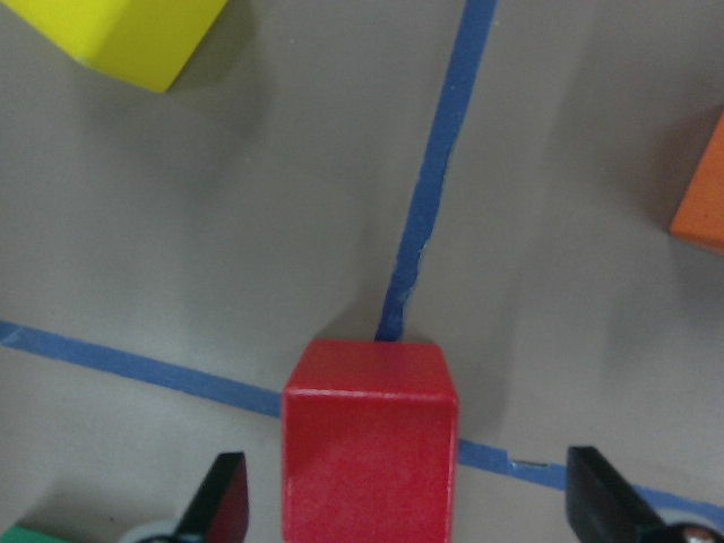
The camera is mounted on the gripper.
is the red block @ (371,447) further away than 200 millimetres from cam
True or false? False.
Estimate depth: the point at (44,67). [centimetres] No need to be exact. 18 centimetres.
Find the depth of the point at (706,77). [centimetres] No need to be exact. 17 centimetres.
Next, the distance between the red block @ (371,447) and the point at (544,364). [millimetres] 78 millimetres.
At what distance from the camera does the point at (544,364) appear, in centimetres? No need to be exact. 19 centimetres.
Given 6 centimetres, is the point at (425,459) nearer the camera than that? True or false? False.
